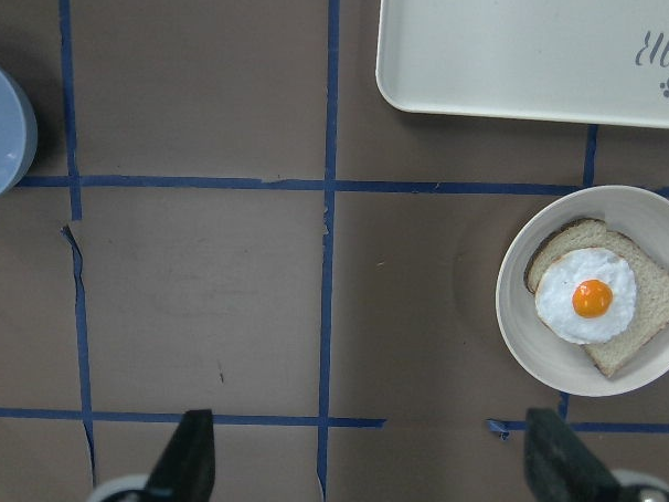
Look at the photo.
Along the direction of approach, how far does the round off-white plate near column 633, row 211 lie ahead of the tips (millimeters)? A rough figure will do. -> approximately 318 millimetres
Along the direction of approach, how far does the egg-bearing slice near column 585, row 292 lie ahead of the tips (millimeters)? A rough figure will do. -> approximately 303 millimetres
Along the direction of approach, how far does the bread near column 655, row 311 lie ahead of the tips (millimeters)? A rough figure will do. -> approximately 314 millimetres
To aim at the round off-white plate near column 633, row 211, where should the TCP go, across and up or down (millimeters)? A rough figure will do. -> 268 millimetres to the right and 47 millimetres up
